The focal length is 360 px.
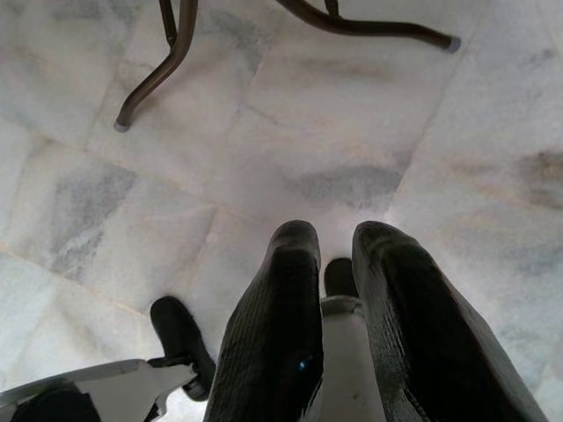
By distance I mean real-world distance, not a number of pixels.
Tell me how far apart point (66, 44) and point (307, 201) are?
660 mm

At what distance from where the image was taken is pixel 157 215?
694 mm

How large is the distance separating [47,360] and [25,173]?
39.3 cm

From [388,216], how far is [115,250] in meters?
0.528

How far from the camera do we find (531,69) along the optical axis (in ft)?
2.017

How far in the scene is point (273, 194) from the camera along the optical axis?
2.171 ft

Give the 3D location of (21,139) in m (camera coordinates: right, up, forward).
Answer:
(-0.572, 0.147, 0.775)

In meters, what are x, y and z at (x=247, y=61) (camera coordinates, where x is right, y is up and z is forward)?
(-0.067, 0.283, 0.695)

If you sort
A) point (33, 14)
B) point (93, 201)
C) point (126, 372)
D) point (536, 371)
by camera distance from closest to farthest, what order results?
point (126, 372)
point (536, 371)
point (93, 201)
point (33, 14)

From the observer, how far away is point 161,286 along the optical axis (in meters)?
0.679

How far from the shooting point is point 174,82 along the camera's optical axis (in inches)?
28.30

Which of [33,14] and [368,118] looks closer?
[368,118]

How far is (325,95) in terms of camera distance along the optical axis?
2.179 ft

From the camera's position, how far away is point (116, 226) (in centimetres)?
70.7

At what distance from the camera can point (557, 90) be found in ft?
1.987

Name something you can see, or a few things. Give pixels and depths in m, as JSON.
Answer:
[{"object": "tiled floor", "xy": [352, 133], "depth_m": 0.649}]

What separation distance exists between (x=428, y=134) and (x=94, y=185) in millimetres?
659

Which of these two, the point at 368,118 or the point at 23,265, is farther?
the point at 23,265
